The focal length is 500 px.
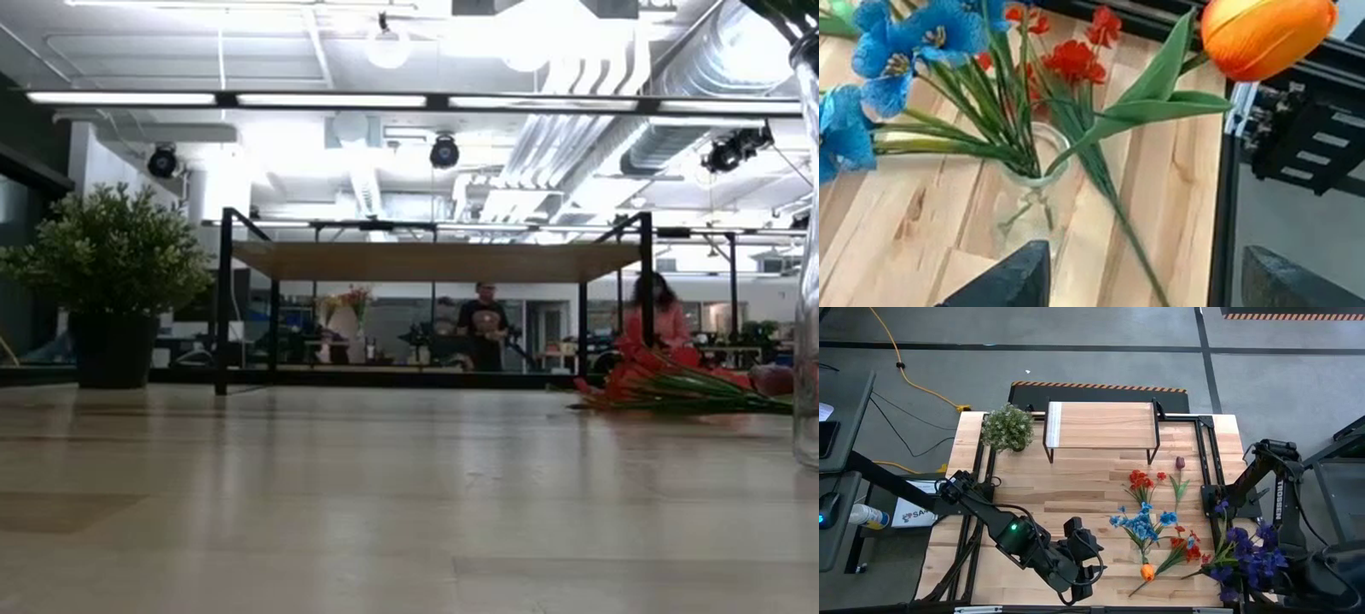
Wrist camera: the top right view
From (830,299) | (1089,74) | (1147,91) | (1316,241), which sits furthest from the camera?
(1316,241)

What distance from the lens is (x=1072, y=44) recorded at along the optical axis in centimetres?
51.0

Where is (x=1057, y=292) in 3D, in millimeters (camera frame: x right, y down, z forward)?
(-29, 115, 408)

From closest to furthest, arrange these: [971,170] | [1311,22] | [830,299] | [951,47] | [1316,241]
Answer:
[1311,22] < [951,47] < [830,299] < [971,170] < [1316,241]

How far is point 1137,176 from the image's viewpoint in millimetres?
483

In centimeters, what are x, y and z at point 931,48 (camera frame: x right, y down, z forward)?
(-6.2, -4.0, 19.7)

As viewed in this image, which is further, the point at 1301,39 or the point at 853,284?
the point at 853,284

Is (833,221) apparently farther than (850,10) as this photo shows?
No

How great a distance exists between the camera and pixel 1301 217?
4.998 ft

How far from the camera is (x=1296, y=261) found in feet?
4.702

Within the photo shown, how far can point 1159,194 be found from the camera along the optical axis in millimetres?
476

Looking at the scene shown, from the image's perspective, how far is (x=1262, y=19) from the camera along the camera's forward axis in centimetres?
17.0

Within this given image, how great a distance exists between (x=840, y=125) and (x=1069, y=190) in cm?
31.6

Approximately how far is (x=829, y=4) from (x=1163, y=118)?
17.37 inches

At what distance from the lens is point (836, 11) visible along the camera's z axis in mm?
513

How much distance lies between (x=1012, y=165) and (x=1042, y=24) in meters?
0.252

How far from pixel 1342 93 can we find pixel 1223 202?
0.229 metres

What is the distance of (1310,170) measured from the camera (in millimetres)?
696

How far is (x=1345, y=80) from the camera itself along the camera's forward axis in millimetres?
579

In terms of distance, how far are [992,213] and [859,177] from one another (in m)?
0.117

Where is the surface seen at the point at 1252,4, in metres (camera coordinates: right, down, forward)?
(0.055, -0.051, 0.172)

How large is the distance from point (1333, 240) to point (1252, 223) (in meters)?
0.267

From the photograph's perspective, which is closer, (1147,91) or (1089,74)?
(1147,91)
